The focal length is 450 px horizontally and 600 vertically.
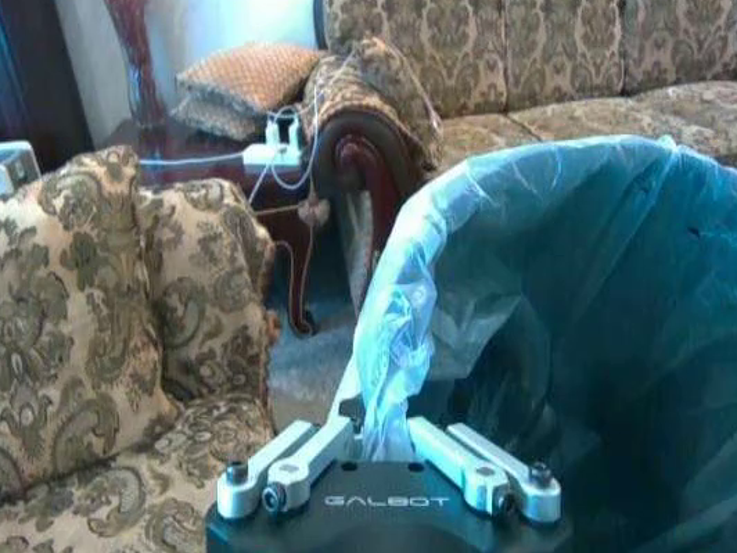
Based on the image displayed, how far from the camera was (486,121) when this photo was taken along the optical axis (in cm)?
178.5

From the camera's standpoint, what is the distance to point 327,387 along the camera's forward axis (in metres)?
1.433

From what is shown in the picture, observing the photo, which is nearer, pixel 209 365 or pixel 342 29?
pixel 209 365

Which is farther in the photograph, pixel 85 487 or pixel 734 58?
pixel 734 58

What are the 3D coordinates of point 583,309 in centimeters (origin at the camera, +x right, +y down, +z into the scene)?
(12.1, 1.4, 25.8)

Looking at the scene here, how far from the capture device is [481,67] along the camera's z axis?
1.844 m

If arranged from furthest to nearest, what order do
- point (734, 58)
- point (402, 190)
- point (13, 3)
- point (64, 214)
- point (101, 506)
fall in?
point (734, 58) > point (13, 3) > point (402, 190) > point (64, 214) > point (101, 506)

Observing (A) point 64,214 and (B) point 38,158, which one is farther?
(B) point 38,158

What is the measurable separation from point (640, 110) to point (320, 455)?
2004mm

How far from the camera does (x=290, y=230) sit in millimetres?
1445

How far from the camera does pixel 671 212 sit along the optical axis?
229 mm

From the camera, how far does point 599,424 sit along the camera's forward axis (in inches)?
11.06

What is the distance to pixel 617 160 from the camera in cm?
22.3

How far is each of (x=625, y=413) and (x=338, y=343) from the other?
1333mm

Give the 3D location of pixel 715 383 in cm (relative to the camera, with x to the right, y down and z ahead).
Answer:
(18.1, 4.2, 24.1)

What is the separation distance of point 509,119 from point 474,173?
68.79 inches

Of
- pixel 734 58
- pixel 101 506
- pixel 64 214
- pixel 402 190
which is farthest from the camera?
pixel 734 58

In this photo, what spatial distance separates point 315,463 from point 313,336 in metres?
1.487

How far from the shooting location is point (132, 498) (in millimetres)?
661

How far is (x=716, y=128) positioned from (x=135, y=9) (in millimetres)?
2205

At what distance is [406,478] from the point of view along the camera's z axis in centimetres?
14.2

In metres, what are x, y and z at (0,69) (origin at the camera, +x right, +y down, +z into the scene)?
(-1.327, -0.558, 1.539)

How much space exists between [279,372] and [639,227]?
1380 mm
